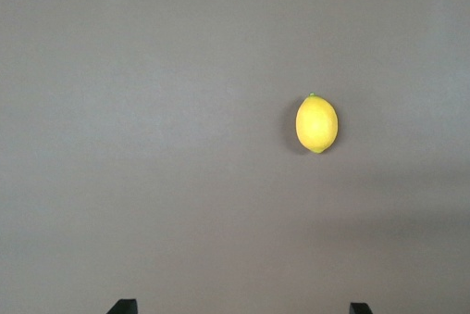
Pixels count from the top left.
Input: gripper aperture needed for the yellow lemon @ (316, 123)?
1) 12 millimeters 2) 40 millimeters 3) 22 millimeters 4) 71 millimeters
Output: 4)
